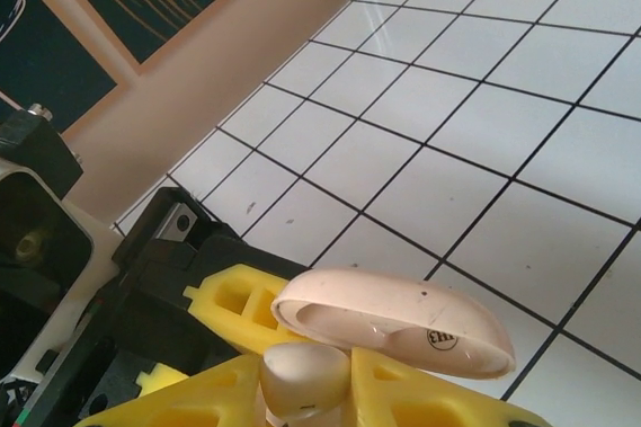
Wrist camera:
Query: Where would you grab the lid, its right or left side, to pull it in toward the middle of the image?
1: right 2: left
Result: 2
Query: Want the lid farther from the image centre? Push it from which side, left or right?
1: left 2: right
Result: 1
